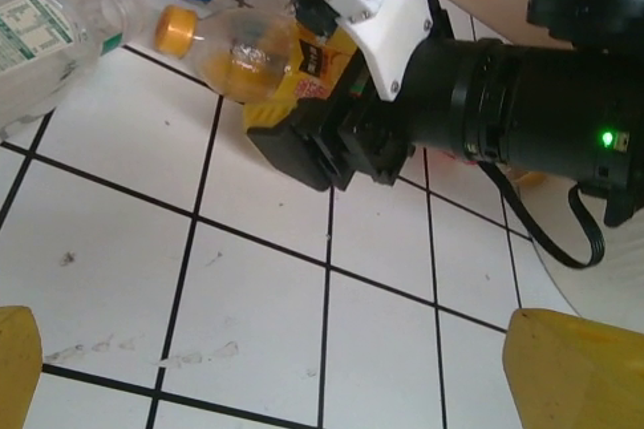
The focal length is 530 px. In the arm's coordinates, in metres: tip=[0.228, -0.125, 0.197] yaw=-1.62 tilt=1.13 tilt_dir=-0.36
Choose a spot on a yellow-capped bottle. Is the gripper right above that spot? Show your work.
Yellow-capped bottle: pixel (250, 53)
Spot straight below the gripper: (36, 421)
Error right in the image ≈ 0.063 m
Error up in the image ≈ 0.192 m
Image right, in the arm's axes = (cos(yaw), sin(yaw)) = (cos(-1.62), sin(-1.62)) = (-0.049, -0.999)
Image up, in the arm's axes = (-sin(yaw), cos(yaw)) = (0.999, -0.049)
Move = error right × image right + error up × image up = 0.063 × (-0.049, -0.999) + 0.192 × (0.999, -0.049) = (0.189, -0.072) m
Goal = tip + move = (0.228, -0.125) + (0.189, -0.072) = (0.417, -0.197) m
Length of the move = √(0.189² + (-0.072)²) = 0.202 m
Lined up (within 0.02 m)? 0.202 ≥ 0.02, so no
